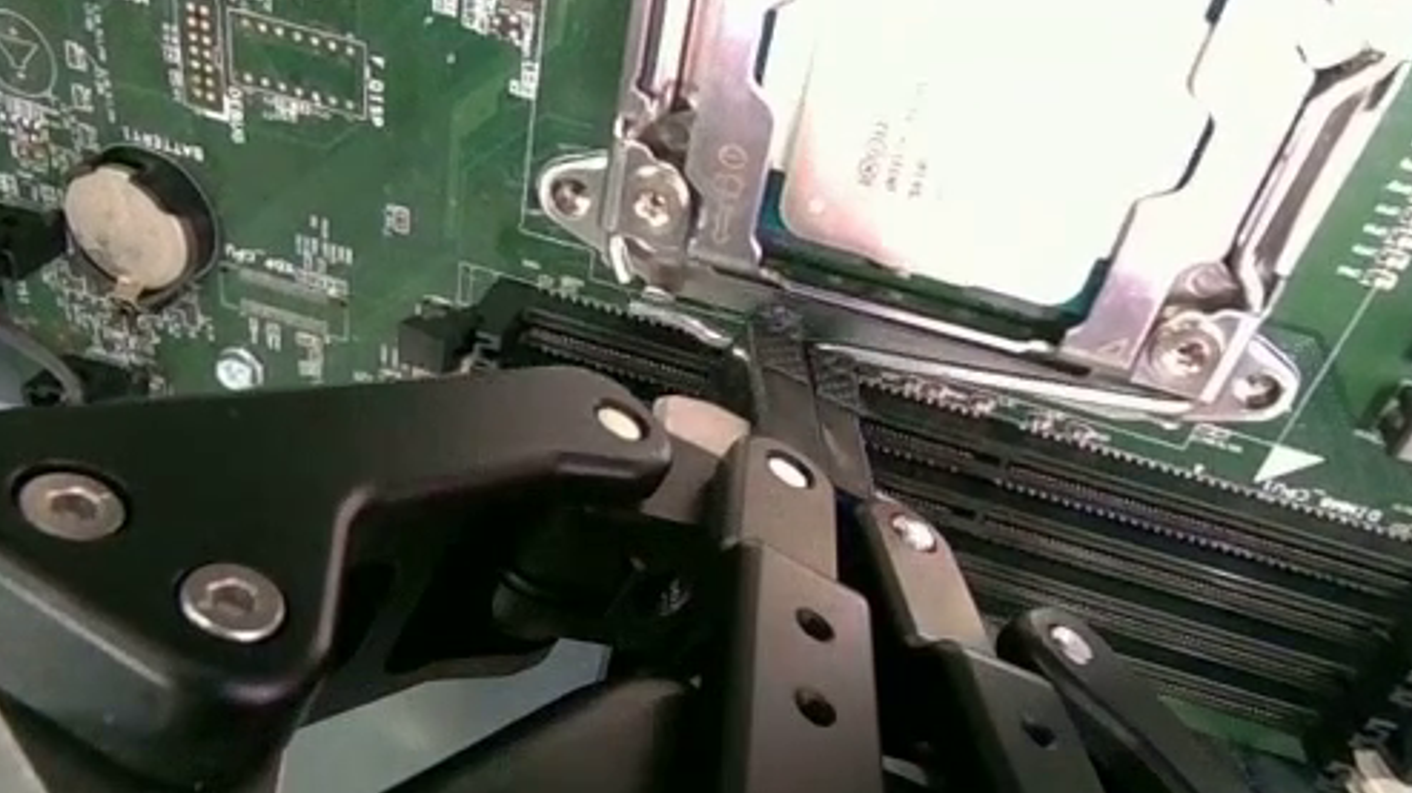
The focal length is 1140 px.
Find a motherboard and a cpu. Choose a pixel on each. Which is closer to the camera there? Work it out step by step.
Motherboard: pixel (330, 47), depth ≈ 15.0 cm
Cpu: pixel (1001, 75), depth ≈ 12.5 cm
Comparison: 12.5 < 15.0
Answer: cpu
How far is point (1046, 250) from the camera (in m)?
0.136
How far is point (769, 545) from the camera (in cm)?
10.1
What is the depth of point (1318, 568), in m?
0.157
